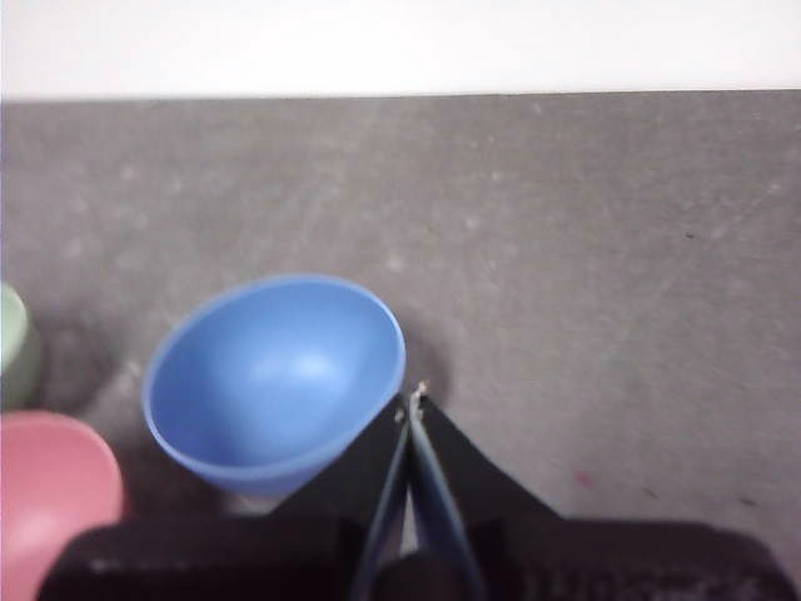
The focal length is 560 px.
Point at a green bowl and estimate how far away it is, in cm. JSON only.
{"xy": [20, 357], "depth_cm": 35.8}
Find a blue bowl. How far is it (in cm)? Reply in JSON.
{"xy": [273, 376], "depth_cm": 39.5}
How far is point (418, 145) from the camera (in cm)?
64.3
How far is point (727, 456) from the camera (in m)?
0.340
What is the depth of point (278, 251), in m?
0.522
